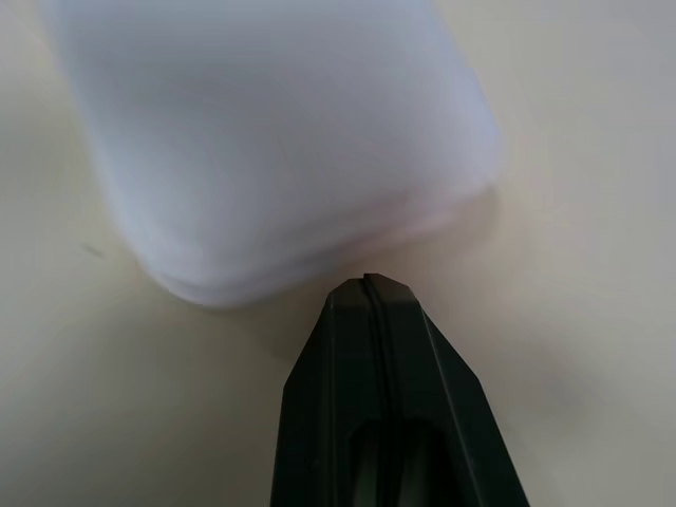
How far is the spot at pixel 464,362 from where the picture was taken? Tell me briefly.
Answer: It's 6.8 cm away.
Taking the spot at pixel 372,364 as the reference, how far behind it is the spot at pixel 166,285 in depth? Tell me briefly.
Answer: The spot at pixel 166,285 is farther by 2.1 cm.
How far into the scene is the spot at pixel 297,387, counting from the camera? Tell me briefly.
Answer: Its depth is about 6.6 cm.
